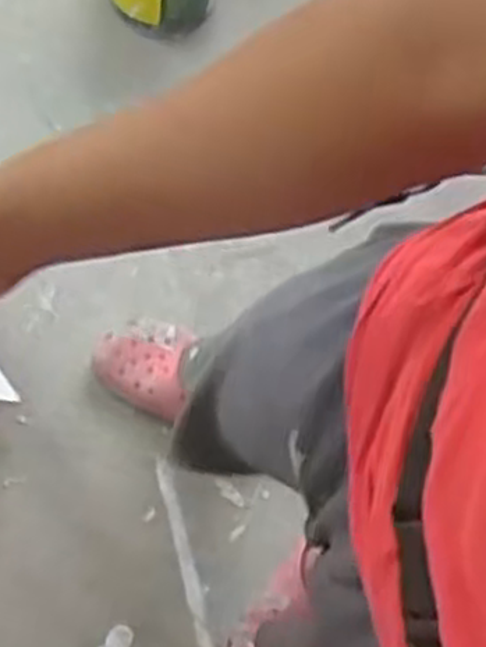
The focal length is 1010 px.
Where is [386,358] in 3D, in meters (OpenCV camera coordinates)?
(0.068, 0.016, 0.494)

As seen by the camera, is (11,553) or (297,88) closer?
(297,88)

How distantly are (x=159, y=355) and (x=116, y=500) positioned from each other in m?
0.186

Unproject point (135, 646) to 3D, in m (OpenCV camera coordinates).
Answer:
(-0.132, 0.388, 1.288)

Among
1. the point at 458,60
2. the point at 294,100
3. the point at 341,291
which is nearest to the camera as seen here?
the point at 458,60

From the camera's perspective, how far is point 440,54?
0.360m

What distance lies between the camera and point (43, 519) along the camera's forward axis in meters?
1.280

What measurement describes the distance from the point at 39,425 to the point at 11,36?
0.586 metres

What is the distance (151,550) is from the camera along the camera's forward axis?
4.287ft

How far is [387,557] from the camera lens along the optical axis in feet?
1.415

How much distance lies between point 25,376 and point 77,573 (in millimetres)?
250

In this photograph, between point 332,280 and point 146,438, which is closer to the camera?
point 332,280

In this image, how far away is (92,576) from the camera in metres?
1.287

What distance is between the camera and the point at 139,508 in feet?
4.266

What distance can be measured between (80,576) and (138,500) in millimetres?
114

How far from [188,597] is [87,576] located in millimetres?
128

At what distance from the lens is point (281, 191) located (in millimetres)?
429

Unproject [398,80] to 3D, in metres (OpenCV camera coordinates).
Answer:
(0.059, -0.092, 0.375)

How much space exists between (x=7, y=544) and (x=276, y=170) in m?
0.956

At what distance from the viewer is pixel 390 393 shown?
0.472 m

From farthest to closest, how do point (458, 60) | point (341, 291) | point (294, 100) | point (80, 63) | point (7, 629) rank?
point (80, 63), point (7, 629), point (341, 291), point (294, 100), point (458, 60)

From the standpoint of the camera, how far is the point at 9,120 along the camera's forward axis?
1.423m

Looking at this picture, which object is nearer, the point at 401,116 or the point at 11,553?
the point at 401,116
